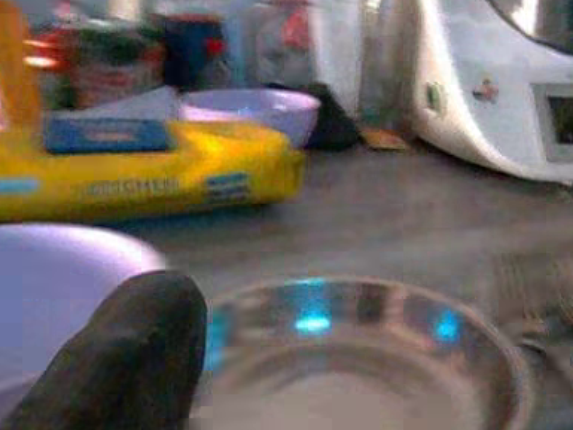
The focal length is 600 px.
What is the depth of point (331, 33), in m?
0.676
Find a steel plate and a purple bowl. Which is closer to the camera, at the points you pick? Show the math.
Steel plate: pixel (353, 395), depth ≈ 26.5 cm
Purple bowl: pixel (290, 112), depth ≈ 58.6 cm
Comparison: 26.5 < 58.6
Answer: steel plate
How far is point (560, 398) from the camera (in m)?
0.279
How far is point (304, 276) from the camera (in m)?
0.385
